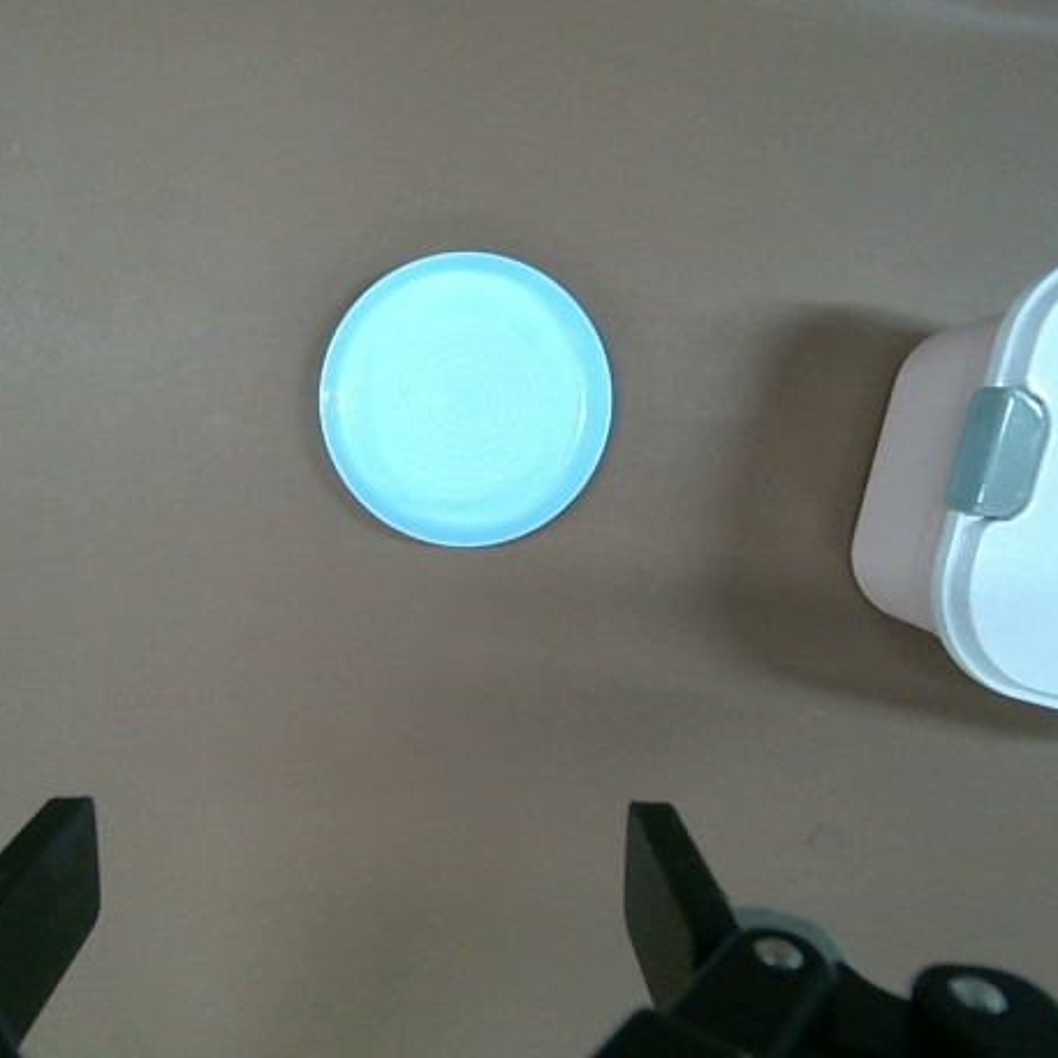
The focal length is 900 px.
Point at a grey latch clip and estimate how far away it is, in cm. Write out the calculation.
Pixel: (1003, 450)
Edges: (982, 520), (1016, 388)
Size in the image = sqrt((1016 - 982)**2 + (520 - 388)**2) = 136 px
Physical size ~ 6.8 cm
Depth = focal length * physical size / size in the image = 900 * 6.8 / 136 = 45.0 cm
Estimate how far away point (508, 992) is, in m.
0.62
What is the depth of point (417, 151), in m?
0.57
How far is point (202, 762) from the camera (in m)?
0.60
